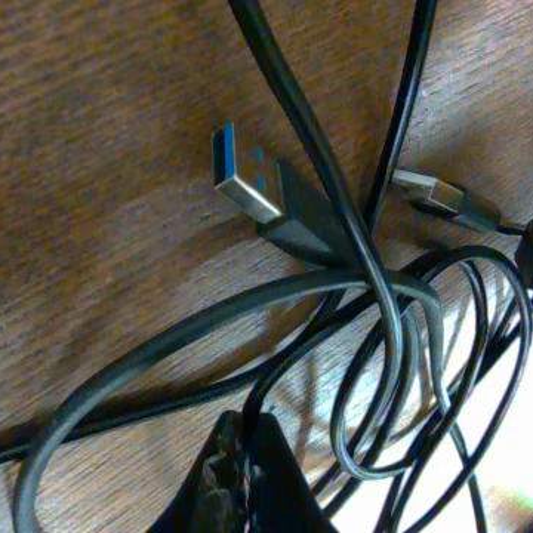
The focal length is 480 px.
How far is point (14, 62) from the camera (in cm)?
6.0
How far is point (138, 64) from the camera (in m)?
0.068
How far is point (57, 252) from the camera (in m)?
0.075
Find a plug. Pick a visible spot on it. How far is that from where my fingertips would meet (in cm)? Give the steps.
Where the fingertips would meet: at (254, 437), depth ~ 9.5 cm
Plug: at (259, 182), depth ~ 7.6 cm
Ahead = object depth - fingertip depth = 7.6 - 9.5 = -1.9 cm
Right of the fingertips ~ 0.1 cm
Down from the fingertips ~ -4.7 cm
Total distance = sqrt(ahead**2 + right**2 + down**2) = sqrt((-1.9)**2 + 0.1**2 + (-4.7)**2) = 5.1 cm
